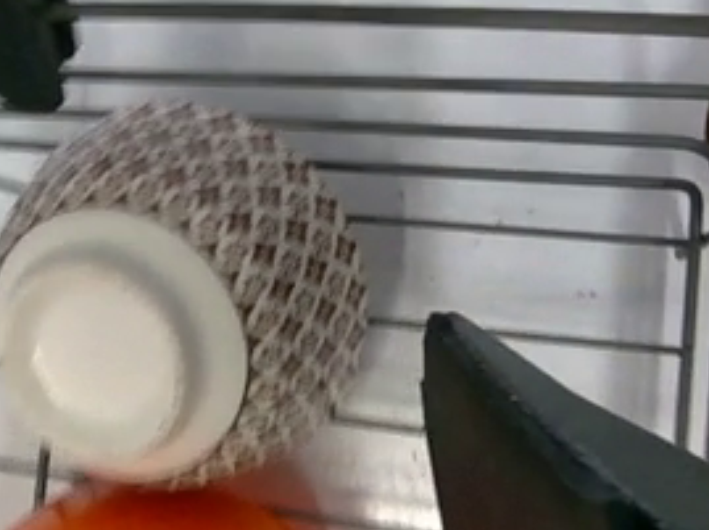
Looking at the grey-brown patterned bowl, how wide is it? Round it. Tell me briefly.
4 inches wide.
Let me know the depth of the rack. Round it. Answer in a sentence.
Its depth is about 12 inches.
Checking: how far is the grey-brown patterned bowl from my camera right now? Round it. Tell me briefly.
About 10 inches from the camera.
How far would I have to move to get from the grey-brown patterned bowl seen at (175, 241) to the rack seen at (562, 209) in a straight line? Round it. Tell me briefly.
Somewhere around 5 inches.
